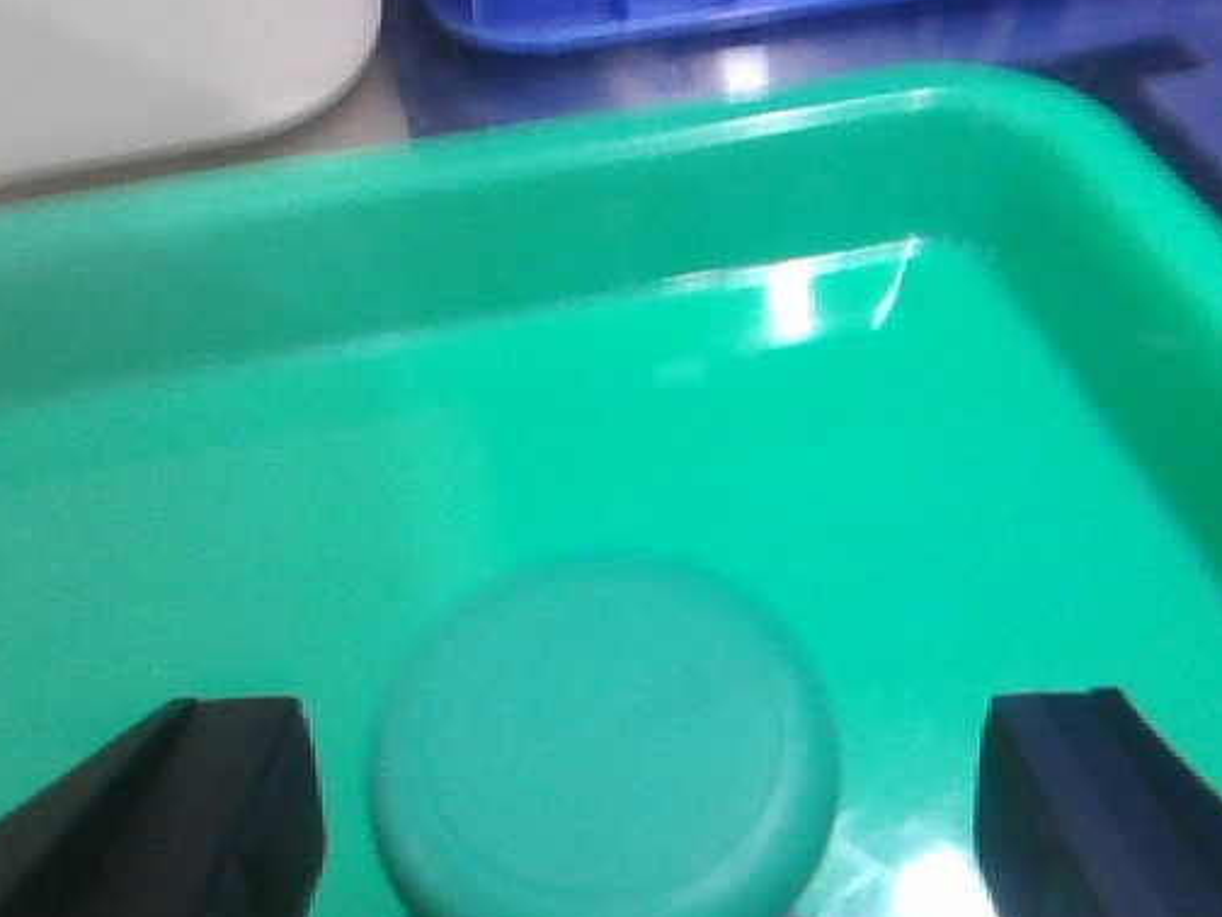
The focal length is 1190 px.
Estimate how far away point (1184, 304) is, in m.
0.20
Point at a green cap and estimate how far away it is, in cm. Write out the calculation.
Pixel: (609, 755)
Endpoints: (374, 783), (837, 783)
Apparent size = 837 − 374 = 463 px
Actual size ≈ 3.7 cm
Distance from the camera = focal length × actual size / apparent size = 1190 × 3.7 / 463 = 9.5 cm
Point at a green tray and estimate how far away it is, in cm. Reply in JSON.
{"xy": [891, 352], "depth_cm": 23.7}
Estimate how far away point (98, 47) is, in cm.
26.4
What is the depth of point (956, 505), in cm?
21.0
